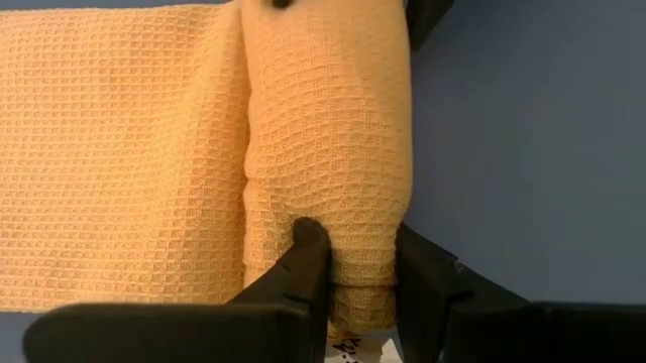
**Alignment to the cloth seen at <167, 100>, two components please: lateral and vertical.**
68mm to the left, 44mm up

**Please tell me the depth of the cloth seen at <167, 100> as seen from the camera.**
118mm

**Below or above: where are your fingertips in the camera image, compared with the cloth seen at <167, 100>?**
below

